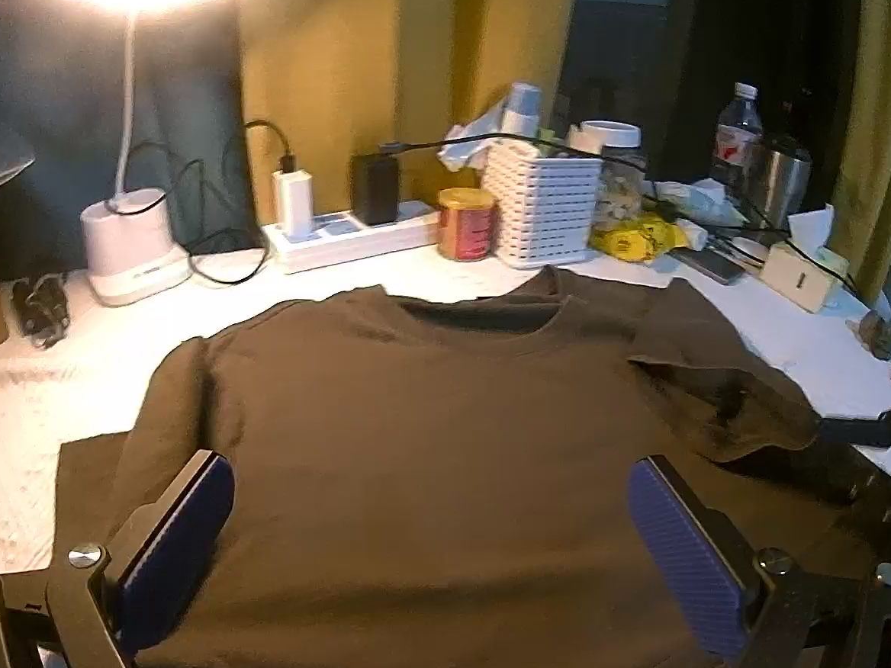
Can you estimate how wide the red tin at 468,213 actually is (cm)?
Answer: 5.4
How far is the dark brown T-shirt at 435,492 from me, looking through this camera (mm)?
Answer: 233
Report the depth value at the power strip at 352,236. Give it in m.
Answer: 0.443
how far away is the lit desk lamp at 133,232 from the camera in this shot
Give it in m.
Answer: 0.369
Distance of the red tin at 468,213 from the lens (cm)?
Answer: 44.3
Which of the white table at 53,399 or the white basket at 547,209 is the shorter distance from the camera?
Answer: white table
